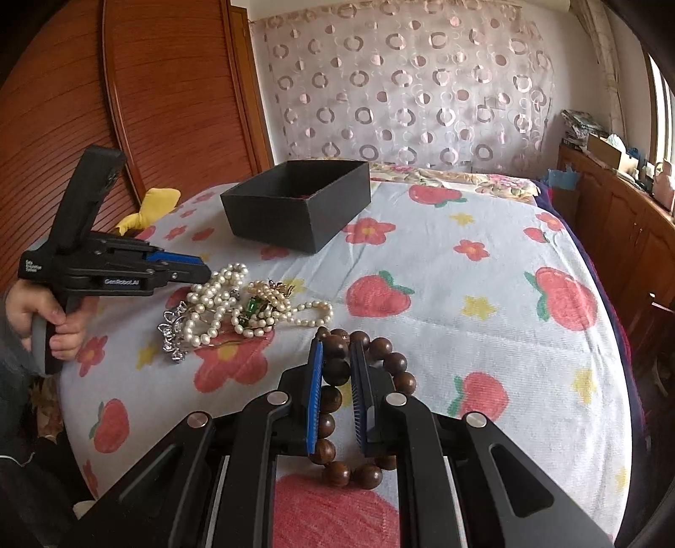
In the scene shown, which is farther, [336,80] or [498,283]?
[336,80]

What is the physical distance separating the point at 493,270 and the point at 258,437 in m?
0.214

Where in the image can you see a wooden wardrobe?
(127,106)

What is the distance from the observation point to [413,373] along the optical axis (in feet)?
0.458

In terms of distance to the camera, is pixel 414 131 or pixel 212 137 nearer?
pixel 212 137

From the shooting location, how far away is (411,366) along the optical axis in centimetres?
14.3

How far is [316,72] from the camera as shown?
1554 millimetres

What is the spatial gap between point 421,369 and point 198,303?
0.559 ft

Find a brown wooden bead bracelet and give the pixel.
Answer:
[337,372]

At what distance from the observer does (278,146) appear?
2.113m

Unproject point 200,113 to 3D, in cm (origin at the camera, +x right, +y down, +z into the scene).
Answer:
(-60.2, -75.8, 85.4)

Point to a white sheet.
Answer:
[464,295]

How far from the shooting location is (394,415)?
0.072 meters

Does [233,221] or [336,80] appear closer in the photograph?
[233,221]

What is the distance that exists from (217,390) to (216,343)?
40 millimetres

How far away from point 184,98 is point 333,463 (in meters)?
1.249

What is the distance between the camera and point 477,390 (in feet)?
0.403

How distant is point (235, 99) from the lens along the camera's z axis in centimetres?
100.9

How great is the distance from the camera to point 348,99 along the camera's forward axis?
165.4 cm

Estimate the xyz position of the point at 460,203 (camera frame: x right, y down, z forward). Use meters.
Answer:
(0.161, -0.105, 0.299)
